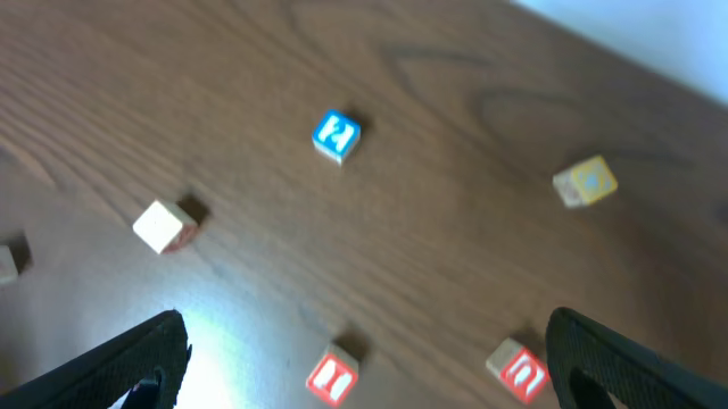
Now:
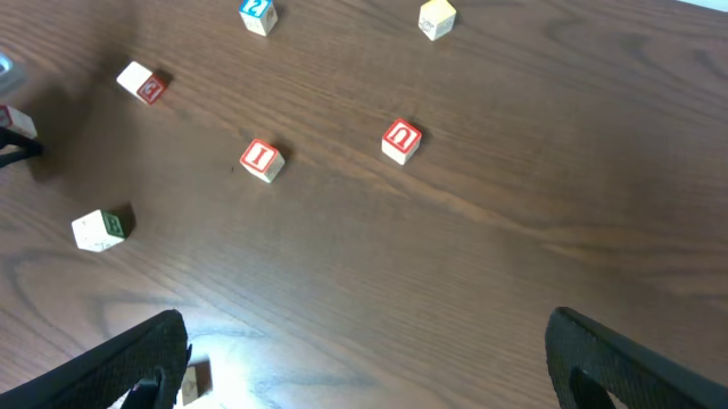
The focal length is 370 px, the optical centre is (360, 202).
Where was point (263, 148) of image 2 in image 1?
[337, 368]
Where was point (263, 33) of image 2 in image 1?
[339, 160]
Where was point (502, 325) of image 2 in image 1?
out of view
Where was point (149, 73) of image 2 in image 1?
[179, 225]
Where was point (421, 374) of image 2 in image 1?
out of view
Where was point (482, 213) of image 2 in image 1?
out of view
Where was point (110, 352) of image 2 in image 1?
on the gripper
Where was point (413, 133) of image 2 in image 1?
[540, 373]
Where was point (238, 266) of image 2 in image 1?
out of view
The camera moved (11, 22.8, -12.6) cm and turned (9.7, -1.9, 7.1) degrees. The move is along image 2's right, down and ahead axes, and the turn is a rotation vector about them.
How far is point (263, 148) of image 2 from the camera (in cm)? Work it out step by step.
In image 1: (337, 368)
Lens distortion: small
Corrected for the turn = (337, 368) rotated by (-9.7, 1.9, -7.1) degrees = (374, 451)
Parallax in y = 451 - 148 = 303 px
Pixels from centre = 451 - 202 = 249 px
Depth = (focal length · move down - pixels from centre · move ahead) / parallax = (370 · 22.8 - 249 · (-12.6)) / 303 = (8436 - (-3137.4)) / 303 = 11573.4 / 303 = 38.2 cm
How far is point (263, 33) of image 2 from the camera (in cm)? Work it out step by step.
In image 1: (339, 160)
Lens distortion: small
Corrected for the turn = (339, 160) rotated by (-9.7, 1.9, -7.1) degrees = (350, 225)
Parallax in y = 225 - 33 = 192 px
Pixels from centre = 225 - 202 = 23 px
Depth = (focal length · move down - pixels from centre · move ahead) / parallax = (370 · 22.8 - 23 · (-12.6)) / 192 = (8436 - (-289.8)) / 192 = 8725.8 / 192 = 45.4 cm
